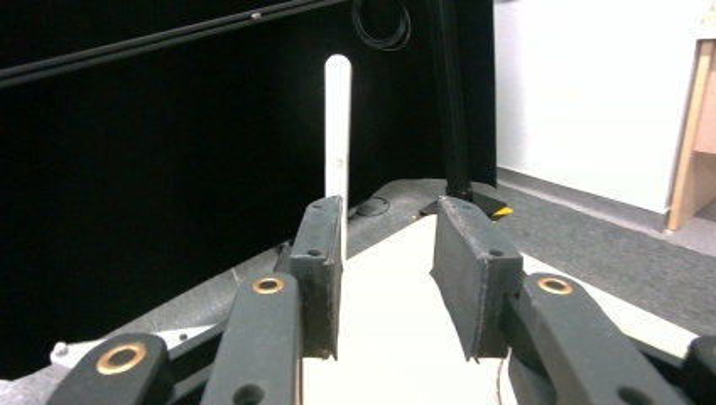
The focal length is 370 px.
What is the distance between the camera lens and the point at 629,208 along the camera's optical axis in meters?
1.401

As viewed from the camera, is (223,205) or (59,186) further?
(223,205)

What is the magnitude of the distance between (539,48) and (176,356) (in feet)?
5.621

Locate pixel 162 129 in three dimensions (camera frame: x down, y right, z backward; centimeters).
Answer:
(-24.2, -64.2, -121.0)

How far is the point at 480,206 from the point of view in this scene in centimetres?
173.9

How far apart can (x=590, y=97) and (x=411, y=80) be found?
69.5 centimetres

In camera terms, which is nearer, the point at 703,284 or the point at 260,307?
the point at 260,307

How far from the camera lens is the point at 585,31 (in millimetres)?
1284

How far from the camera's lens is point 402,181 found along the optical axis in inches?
80.57

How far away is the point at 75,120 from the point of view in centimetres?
108.1

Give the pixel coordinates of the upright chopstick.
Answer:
[336,127]

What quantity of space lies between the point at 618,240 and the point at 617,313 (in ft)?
3.666

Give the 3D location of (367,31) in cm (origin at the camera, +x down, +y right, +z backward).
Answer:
(-67.0, 4.1, -143.3)

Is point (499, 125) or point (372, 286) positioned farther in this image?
point (499, 125)

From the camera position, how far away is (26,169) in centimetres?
106.6

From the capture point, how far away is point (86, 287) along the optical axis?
1.273 m

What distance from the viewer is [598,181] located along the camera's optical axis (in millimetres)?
1471

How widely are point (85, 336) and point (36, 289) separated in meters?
0.253
